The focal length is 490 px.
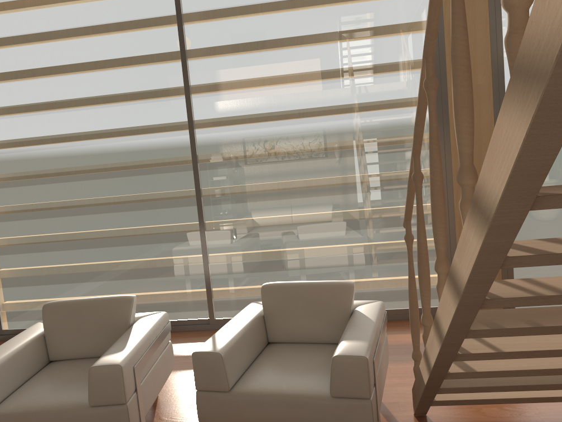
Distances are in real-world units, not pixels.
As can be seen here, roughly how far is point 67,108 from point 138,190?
1.00 m

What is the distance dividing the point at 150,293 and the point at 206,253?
680mm

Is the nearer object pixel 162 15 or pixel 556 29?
pixel 556 29

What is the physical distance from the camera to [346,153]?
4274mm

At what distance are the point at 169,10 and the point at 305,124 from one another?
156 cm

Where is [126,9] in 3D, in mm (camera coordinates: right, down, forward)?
(-1364, -1783, 4380)

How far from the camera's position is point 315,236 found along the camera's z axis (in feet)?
14.4

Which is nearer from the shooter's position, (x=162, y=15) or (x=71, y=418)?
(x=71, y=418)

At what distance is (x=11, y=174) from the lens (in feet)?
15.3

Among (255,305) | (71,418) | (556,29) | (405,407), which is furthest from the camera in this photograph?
(255,305)

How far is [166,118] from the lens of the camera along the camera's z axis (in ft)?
14.6

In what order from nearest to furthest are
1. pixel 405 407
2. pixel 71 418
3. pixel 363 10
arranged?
pixel 71 418 → pixel 405 407 → pixel 363 10

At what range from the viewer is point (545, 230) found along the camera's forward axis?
417 cm

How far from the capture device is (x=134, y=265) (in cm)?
463

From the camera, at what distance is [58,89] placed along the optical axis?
4530 millimetres

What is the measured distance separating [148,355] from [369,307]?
130cm

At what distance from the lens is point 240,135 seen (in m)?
4.36

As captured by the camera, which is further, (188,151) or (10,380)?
(188,151)

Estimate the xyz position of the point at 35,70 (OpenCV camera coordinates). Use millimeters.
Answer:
(-2244, -1284, 4534)

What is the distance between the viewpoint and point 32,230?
4707mm

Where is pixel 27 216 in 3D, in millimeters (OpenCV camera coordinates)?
(-2410, 56, 4694)

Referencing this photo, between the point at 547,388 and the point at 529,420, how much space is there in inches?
16.9

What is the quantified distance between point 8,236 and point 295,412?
12.0 feet
